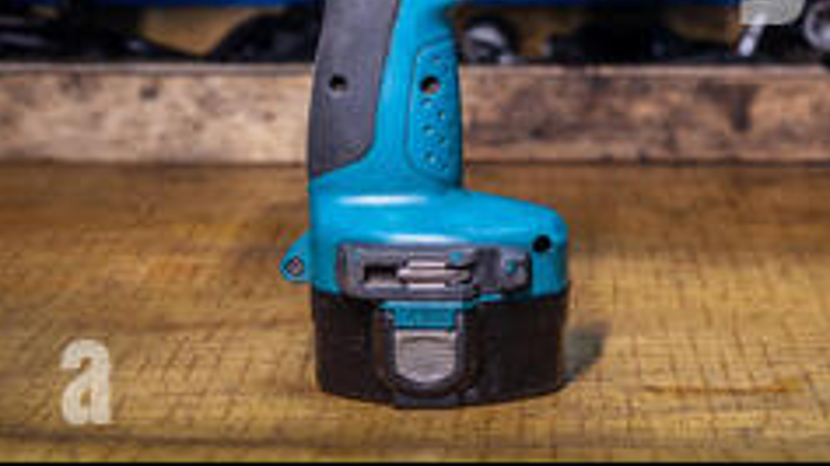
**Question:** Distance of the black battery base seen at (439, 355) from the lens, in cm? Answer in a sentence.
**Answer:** In this image, the depth of the black battery base seen at (439, 355) is roughly 79.1 cm.

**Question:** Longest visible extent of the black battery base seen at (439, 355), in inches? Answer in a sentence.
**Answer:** The overall length of the black battery base seen at (439, 355) works out to 3.3 in.

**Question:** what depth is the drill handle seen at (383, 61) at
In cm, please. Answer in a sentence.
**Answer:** The camera sees the drill handle seen at (383, 61) at a depth of 80.4 cm.

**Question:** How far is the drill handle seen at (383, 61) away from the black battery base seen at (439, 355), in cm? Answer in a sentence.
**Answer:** The actual distance between the drill handle seen at (383, 61) and the black battery base seen at (439, 355) is close to 10.3 cm.

